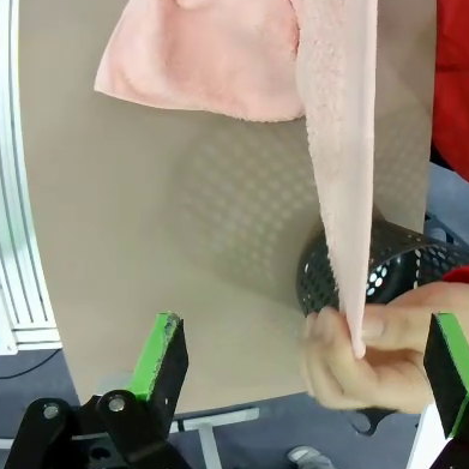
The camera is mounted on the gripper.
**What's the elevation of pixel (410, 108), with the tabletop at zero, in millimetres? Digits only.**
0

